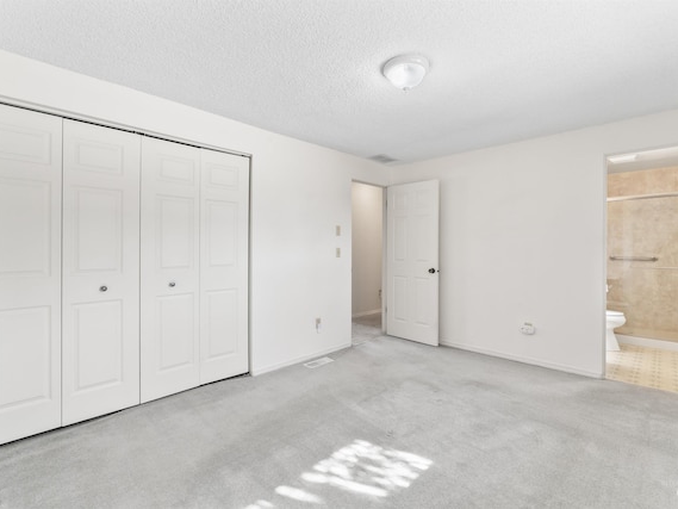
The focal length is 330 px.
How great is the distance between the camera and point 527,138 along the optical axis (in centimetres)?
360

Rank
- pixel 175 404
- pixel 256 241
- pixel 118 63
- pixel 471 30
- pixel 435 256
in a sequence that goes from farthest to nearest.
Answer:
pixel 435 256
pixel 256 241
pixel 175 404
pixel 118 63
pixel 471 30

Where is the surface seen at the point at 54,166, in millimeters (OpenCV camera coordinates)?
(-1876, -581, 2195)

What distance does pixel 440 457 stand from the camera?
6.45 feet

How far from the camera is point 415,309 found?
446 cm

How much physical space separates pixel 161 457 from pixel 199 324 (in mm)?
1149

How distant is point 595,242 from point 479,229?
113 cm

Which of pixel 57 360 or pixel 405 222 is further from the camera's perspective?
pixel 405 222

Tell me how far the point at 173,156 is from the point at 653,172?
5.67m

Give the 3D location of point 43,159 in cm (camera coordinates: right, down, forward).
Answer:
(-191, -62, 216)

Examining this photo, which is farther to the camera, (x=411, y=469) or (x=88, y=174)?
(x=88, y=174)

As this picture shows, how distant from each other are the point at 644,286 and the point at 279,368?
4829 mm

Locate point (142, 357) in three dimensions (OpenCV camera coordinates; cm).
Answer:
(-154, 80, 261)

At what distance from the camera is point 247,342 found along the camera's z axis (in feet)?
10.7

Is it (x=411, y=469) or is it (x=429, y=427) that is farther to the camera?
(x=429, y=427)

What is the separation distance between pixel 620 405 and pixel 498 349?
129cm

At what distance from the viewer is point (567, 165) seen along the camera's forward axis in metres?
3.37

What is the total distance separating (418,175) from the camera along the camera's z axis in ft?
15.0

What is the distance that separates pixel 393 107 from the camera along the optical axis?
280cm

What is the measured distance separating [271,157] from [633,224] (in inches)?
190

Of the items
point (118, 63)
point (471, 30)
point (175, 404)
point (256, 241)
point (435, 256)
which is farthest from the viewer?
point (435, 256)

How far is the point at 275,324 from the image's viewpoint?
3.46 meters

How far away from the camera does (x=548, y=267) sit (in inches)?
138
